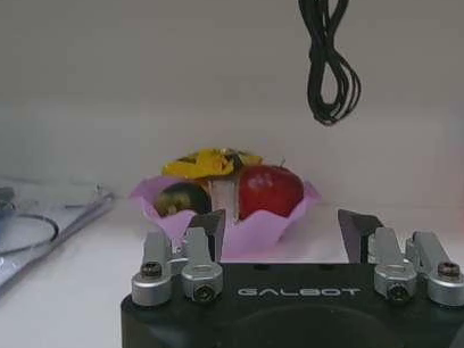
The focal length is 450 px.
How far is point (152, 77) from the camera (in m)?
0.63
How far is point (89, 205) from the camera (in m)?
0.57
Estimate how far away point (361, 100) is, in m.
0.62
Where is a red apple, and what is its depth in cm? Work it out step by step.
Position in the image: (270, 189)
Opposite edges: (237, 193), (303, 188)
Apparent span = √((303 − 237)² + (193 − 188)²) = 66 px
Actual span ≈ 7.8 cm
Distance from the camera = focal length × actual span ÷ apparent span = 450 × 7.8 ÷ 66 = 53.2 cm
